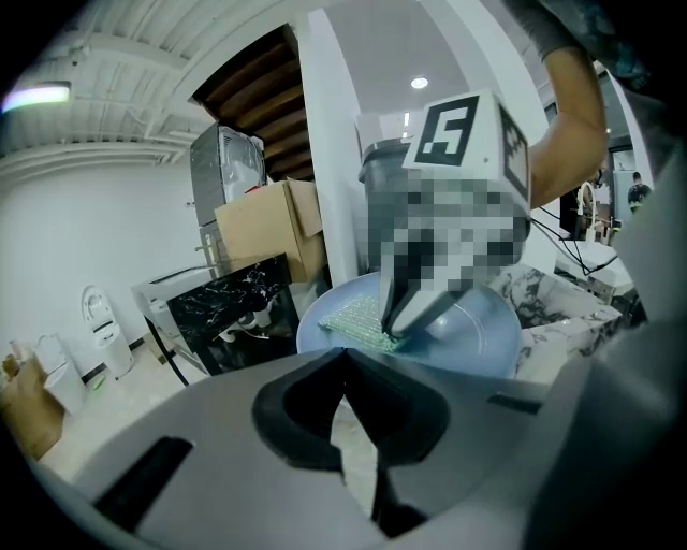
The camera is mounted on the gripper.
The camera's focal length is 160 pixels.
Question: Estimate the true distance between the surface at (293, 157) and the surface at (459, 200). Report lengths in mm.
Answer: 2644 mm

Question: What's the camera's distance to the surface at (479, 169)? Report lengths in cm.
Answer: 6.4 cm

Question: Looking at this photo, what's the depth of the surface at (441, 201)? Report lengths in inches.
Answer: 4.0 in

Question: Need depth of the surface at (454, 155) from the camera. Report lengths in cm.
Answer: 7.6 cm

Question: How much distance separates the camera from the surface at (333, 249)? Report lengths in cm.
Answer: 86.9 cm

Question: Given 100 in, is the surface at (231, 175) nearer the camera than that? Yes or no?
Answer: yes

